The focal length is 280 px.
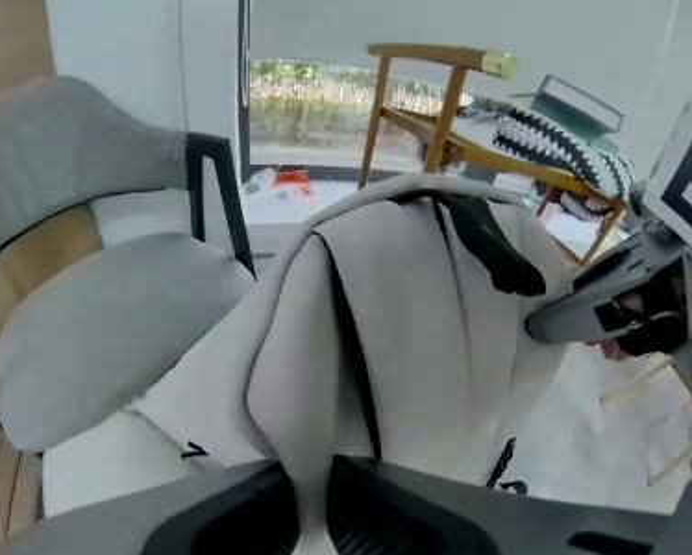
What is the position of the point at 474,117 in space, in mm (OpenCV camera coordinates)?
(277, -346, 555)

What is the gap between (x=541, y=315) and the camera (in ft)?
0.57

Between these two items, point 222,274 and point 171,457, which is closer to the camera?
point 171,457

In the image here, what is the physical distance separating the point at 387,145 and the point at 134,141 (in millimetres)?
848

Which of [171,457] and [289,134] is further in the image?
[289,134]

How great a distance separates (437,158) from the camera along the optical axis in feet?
1.31

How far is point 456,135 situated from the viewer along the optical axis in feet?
1.82

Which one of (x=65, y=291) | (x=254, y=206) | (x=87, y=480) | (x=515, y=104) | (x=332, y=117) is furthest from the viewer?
(x=332, y=117)

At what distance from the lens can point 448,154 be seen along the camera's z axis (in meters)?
0.39

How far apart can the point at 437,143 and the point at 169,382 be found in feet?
1.61

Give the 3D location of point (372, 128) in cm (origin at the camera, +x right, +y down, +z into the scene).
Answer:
(6.2, -32.1, 58.3)

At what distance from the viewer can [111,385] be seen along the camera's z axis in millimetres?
266

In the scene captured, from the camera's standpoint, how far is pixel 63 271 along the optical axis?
1.335 feet

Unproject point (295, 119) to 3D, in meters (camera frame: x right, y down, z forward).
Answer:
(-0.157, -0.533, 0.882)

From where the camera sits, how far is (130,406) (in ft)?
0.86

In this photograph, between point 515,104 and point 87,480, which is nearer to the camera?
point 87,480

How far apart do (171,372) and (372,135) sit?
0.59 meters

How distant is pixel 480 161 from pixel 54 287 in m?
0.76

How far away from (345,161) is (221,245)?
0.53 metres

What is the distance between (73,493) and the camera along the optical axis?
0.543ft

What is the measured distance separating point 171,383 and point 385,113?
0.61 metres

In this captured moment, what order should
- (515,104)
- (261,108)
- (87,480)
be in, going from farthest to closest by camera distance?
1. (261,108)
2. (515,104)
3. (87,480)

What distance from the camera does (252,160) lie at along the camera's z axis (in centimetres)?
86.6
